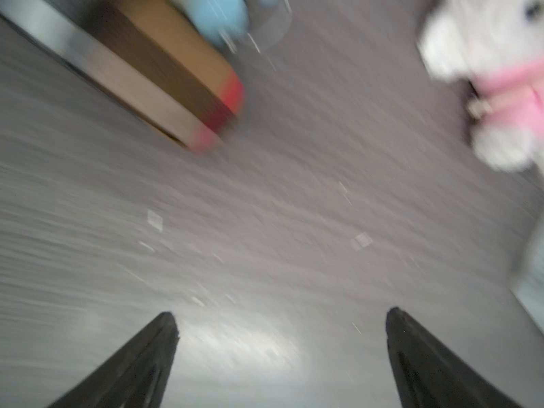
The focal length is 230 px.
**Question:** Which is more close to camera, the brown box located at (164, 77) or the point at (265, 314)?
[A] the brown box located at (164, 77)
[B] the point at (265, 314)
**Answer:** [A] the brown box located at (164, 77)

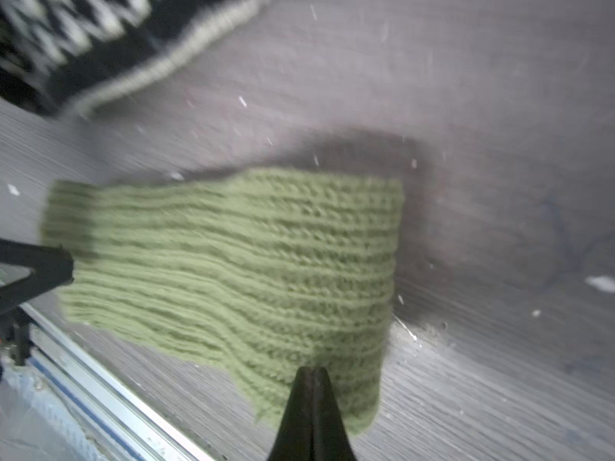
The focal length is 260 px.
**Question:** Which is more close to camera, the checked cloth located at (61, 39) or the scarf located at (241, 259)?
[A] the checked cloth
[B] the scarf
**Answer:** [B] the scarf

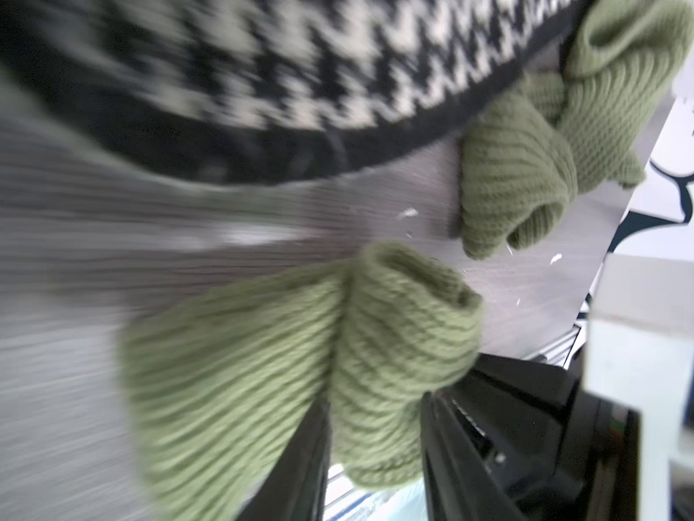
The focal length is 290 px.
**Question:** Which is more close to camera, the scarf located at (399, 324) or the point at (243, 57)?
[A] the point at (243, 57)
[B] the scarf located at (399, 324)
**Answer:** [A] the point at (243, 57)

